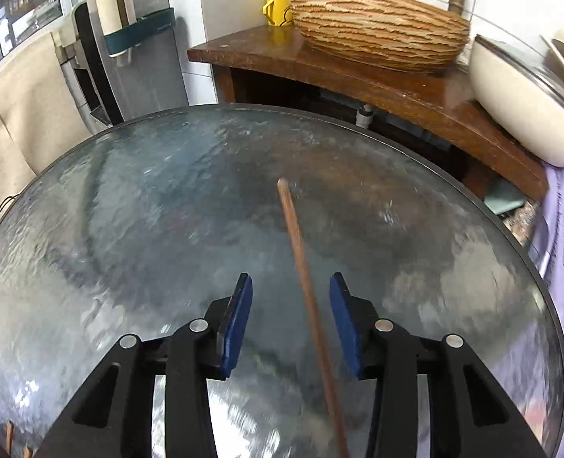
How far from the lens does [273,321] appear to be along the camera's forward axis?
0.442ft

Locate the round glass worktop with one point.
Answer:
(131, 218)

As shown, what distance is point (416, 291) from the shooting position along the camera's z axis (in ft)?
0.46

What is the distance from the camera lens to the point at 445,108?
264mm

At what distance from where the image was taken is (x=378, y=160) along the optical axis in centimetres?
20.4

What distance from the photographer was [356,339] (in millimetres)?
73

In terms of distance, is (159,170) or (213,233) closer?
(213,233)

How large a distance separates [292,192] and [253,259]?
0.205ft

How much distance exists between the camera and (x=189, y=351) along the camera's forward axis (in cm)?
6.4

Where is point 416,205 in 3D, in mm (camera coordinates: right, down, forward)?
(109, -18, 176)

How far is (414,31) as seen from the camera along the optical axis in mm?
236

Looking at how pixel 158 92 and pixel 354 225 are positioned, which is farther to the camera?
pixel 158 92

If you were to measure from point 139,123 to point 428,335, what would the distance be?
0.37 meters

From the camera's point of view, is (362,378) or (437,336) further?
(437,336)

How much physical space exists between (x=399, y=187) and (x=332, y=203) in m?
0.06

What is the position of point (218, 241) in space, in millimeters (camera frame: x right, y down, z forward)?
(-44, 9, 164)

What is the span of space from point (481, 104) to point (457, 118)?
0.292 ft

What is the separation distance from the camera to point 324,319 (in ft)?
0.44
